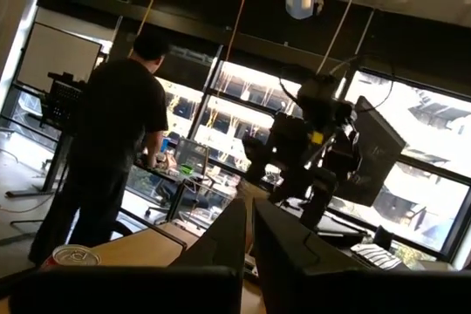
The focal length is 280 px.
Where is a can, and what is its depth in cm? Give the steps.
Pixel: (71, 255)
Edge pixels: (49, 256), (97, 254)
Apparent size = sqrt((97 - 49)^2 + (256 - 254)^2) = 48 px
Actual size: about 5.4 cm
Distance = focal length * actual size / apparent size = 280 * 5.4 / 48 = 31.5 cm
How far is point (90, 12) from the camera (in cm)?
400.4
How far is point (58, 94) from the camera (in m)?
2.52
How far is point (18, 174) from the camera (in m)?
3.10
